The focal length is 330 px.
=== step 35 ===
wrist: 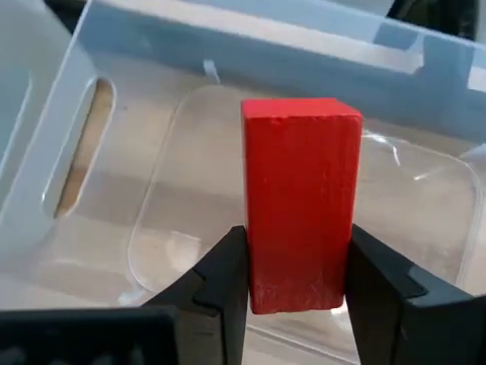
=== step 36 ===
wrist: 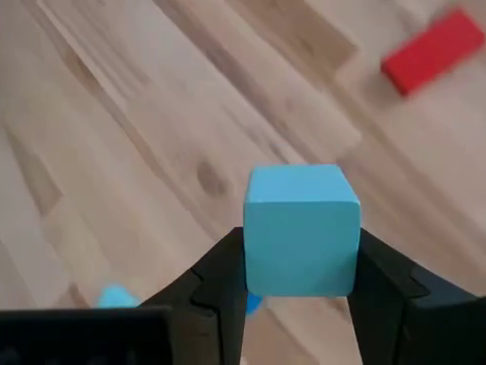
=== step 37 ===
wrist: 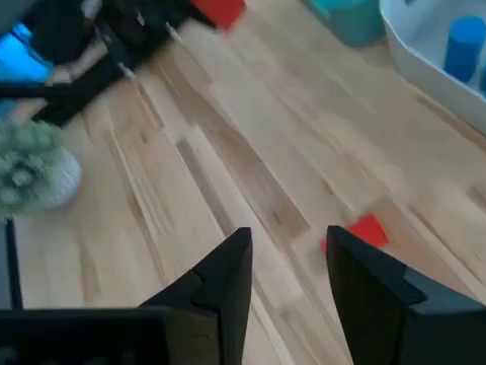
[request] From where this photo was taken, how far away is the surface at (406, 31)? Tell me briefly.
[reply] The surface at (406, 31) sits about 14.4 inches away.
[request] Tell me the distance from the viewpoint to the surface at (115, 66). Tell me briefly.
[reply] 23.8 inches, roughly.
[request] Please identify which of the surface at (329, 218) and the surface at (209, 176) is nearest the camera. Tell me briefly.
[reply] The surface at (329, 218) sits closer.
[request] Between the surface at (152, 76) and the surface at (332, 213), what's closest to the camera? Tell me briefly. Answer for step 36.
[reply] the surface at (332, 213)
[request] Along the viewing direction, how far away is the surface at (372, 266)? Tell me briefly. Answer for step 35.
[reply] Roughly 2.9 inches.
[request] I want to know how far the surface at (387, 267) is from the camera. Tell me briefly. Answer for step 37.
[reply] Roughly 2.9 inches from the viewpoint.
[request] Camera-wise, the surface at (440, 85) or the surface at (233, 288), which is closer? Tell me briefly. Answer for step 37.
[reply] Going with the surface at (233, 288).
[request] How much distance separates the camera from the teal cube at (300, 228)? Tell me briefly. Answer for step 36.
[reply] It's roughly 3.3 inches from the lens.
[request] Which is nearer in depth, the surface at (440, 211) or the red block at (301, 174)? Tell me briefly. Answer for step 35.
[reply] The red block at (301, 174) is closest.
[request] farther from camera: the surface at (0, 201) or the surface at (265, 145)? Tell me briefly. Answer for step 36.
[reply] The surface at (0, 201) lies farther out.
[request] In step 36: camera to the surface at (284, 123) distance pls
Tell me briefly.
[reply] Approximately 10.1 inches.
